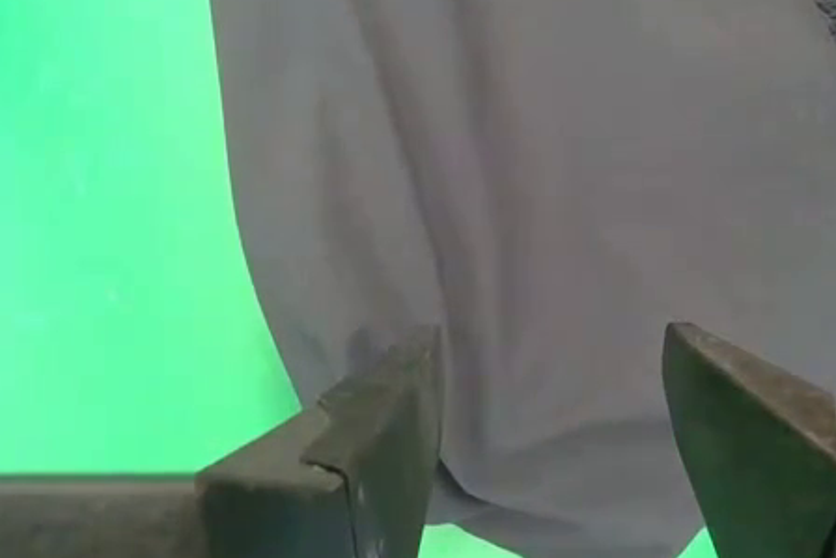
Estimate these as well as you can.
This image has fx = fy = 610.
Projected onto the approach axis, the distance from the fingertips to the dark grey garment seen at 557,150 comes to 12.1 cm.
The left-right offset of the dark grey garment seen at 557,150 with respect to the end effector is 1.3 cm to the right.
